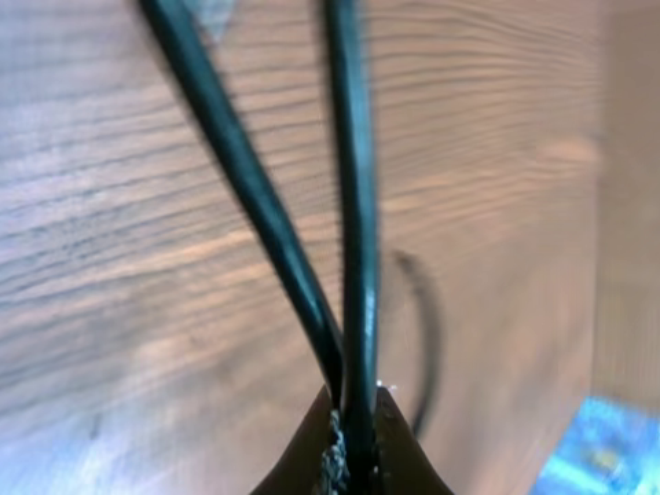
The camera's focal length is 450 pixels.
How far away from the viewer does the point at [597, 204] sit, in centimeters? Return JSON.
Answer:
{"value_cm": 64.7}
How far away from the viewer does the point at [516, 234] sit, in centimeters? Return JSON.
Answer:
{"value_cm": 46.2}
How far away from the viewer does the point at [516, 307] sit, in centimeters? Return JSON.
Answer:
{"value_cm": 47.7}
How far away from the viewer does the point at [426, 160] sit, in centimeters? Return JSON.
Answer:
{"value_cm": 34.0}
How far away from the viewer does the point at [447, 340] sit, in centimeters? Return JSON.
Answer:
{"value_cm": 37.9}
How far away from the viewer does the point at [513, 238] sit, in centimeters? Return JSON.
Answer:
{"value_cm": 45.9}
